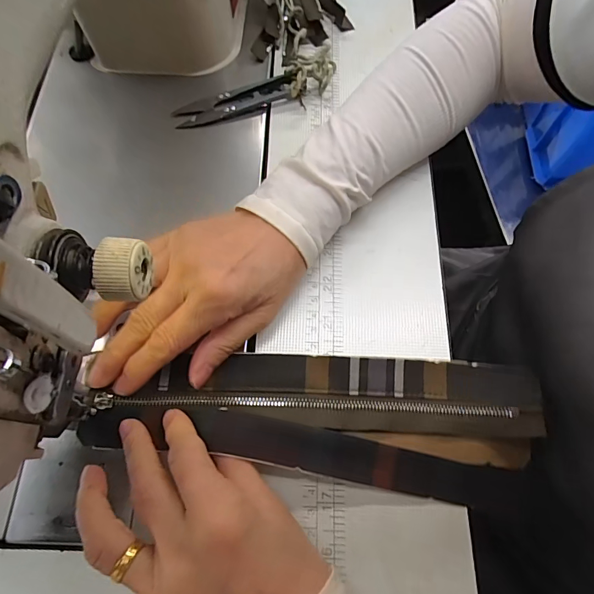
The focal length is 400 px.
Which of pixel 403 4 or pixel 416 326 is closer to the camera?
pixel 416 326

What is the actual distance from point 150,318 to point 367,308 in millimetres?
130

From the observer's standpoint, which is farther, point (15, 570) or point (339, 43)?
point (339, 43)

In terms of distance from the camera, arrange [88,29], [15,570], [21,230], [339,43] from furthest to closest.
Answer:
[339,43] > [88,29] > [15,570] > [21,230]

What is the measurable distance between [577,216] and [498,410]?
0.365 ft

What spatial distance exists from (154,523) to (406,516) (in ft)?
0.42

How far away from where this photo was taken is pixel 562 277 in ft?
0.64

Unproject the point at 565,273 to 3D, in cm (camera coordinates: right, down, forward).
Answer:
(13.0, -1.1, 19.3)

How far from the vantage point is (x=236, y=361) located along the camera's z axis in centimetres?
23.6

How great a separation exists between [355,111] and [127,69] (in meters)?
0.20

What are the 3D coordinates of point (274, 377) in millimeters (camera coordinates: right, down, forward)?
(-13, 47, 233)

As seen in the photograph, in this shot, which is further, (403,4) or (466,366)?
(403,4)

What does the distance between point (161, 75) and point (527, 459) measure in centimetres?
37.4

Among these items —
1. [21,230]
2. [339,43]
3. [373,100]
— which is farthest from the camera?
[339,43]

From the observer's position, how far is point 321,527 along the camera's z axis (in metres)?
0.21

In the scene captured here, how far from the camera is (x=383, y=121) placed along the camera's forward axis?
0.818ft

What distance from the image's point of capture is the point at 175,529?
0.16m

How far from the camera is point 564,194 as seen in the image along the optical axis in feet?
0.68

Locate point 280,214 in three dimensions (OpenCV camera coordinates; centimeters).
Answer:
(-0.9, -4.8, 22.9)

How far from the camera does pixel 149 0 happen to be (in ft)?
0.89

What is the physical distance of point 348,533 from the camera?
20.9cm

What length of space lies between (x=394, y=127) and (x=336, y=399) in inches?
6.73

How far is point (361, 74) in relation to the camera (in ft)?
1.07
